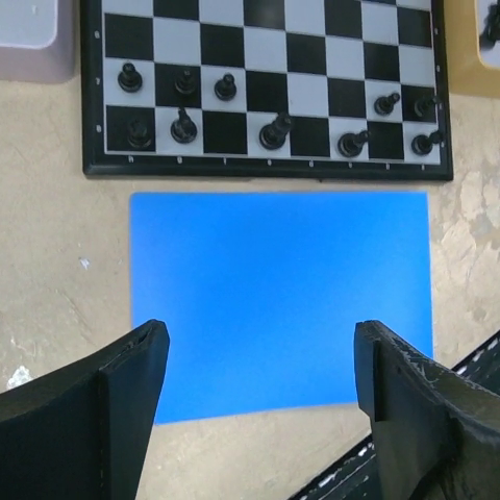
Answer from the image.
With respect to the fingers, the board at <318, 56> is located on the right.
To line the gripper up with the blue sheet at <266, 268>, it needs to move 10 millimeters left.
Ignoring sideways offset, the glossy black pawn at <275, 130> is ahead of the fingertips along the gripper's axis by 191 millimeters.
